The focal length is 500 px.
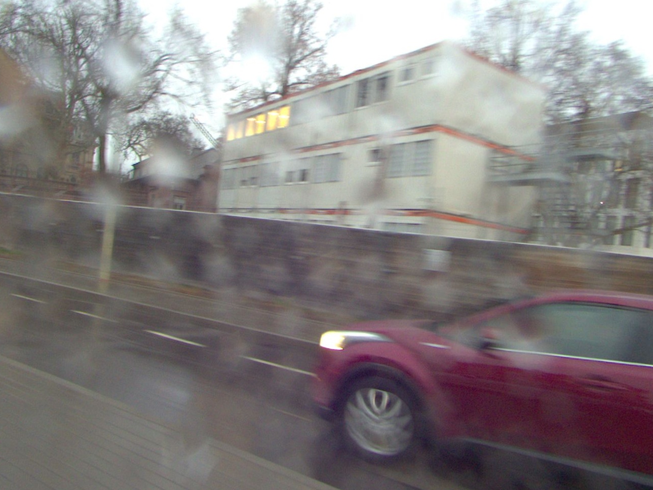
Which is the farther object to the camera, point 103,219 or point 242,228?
point 103,219

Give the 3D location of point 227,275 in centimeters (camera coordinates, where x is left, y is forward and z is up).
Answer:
(267, 1332, -79)

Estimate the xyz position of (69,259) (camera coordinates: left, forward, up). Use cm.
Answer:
(873, 1641, -47)

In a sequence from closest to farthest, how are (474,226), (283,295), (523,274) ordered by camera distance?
(523,274) → (283,295) → (474,226)

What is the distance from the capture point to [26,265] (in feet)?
48.8

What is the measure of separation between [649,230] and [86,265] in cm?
4670

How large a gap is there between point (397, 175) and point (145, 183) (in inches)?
1763

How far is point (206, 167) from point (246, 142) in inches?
854

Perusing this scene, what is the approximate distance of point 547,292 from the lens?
396 inches

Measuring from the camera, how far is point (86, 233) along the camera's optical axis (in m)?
16.2

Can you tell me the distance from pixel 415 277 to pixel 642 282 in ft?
14.9

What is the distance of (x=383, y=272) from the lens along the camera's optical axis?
11333 millimetres

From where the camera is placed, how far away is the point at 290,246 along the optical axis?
1255 centimetres

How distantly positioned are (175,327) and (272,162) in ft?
59.2

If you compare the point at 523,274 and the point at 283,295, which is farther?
the point at 283,295

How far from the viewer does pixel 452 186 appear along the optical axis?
17.7 metres

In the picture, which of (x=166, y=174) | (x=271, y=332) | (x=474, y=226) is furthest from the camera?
(x=166, y=174)

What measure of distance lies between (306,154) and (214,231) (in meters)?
10.7

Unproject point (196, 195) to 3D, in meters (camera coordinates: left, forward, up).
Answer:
(13.08, 49.44, 4.78)

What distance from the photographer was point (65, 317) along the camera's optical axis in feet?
26.4

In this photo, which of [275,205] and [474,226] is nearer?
[474,226]

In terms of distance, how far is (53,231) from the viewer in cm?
1694

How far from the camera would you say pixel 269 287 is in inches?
501
